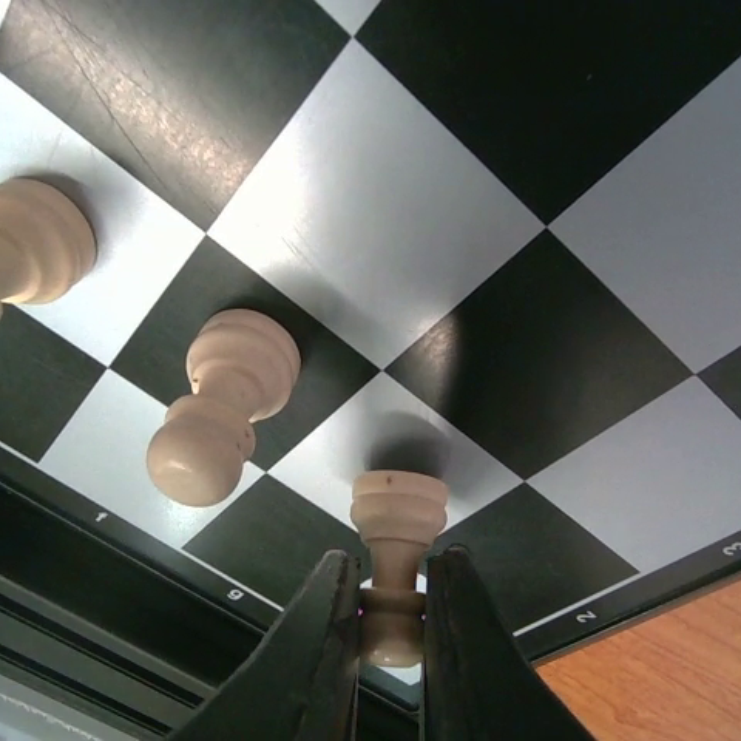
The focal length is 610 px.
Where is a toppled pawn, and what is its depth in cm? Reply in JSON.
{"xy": [397, 505], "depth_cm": 9.4}
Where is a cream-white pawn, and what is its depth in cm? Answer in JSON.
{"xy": [243, 358], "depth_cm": 8.2}
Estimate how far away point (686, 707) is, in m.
0.16
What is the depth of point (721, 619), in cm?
14.1
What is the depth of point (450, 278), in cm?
8.1
